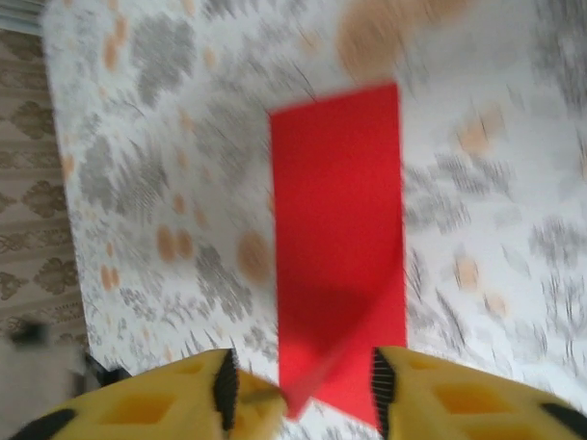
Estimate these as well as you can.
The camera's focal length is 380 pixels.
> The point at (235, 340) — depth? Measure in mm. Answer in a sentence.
Relative to the camera, the point at (235, 340) sits at a depth of 321 mm.
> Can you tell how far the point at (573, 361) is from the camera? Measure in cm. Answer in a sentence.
Relative to the camera, the point at (573, 361) sits at a depth of 14.6 cm.
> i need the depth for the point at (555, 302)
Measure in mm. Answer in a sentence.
The depth of the point at (555, 302) is 148 mm.
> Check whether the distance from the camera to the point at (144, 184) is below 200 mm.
no
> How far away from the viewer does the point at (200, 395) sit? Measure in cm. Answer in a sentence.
In camera coordinates, the point at (200, 395) has a depth of 6.7 cm.
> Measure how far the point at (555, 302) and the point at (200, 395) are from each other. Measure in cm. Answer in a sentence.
The real-world distance between the point at (555, 302) and the point at (200, 395) is approximately 14.7 cm.
